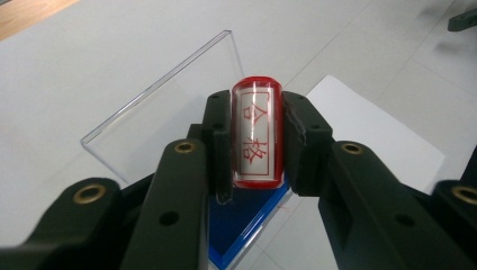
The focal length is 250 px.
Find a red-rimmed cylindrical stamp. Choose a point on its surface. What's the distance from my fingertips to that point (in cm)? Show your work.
Where the fingertips would meet: at (249, 124), depth: about 10.8 cm
Red-rimmed cylindrical stamp: at (257, 114), depth: about 10.2 cm
Forward = object depth - fingertip depth = 10.2 - 10.8 = -0.6 cm
Right of the fingertips: about 0.3 cm
Down from the fingertips: about -0.4 cm
Total distance = sqrt(forward^2 + right^2 + down^2) = sqrt((-0.6)^2 + 0.3^2 + (-0.4)^2) = 0.8 cm
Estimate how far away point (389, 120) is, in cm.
27.1
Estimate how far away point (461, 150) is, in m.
0.261
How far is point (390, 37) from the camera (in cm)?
33.3
